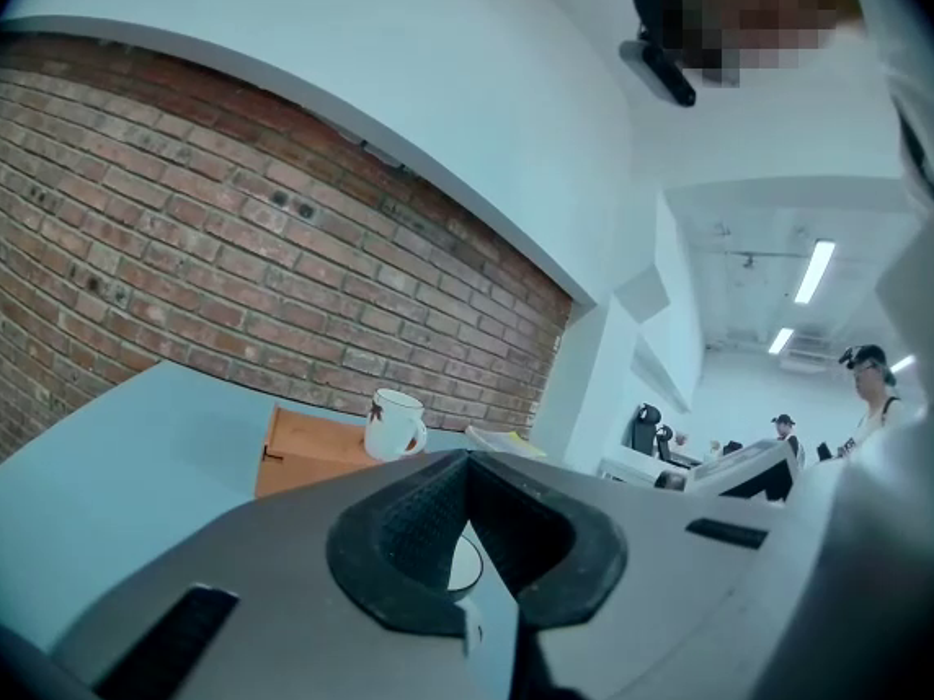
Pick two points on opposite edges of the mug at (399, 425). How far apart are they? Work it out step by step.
Actual span ≈ 8.2 cm
Edges: (366, 425), (425, 425)
Span in the image = 425 − 366 = 59 px
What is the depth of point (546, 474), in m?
0.084
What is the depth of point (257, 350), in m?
0.469
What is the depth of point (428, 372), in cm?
71.8
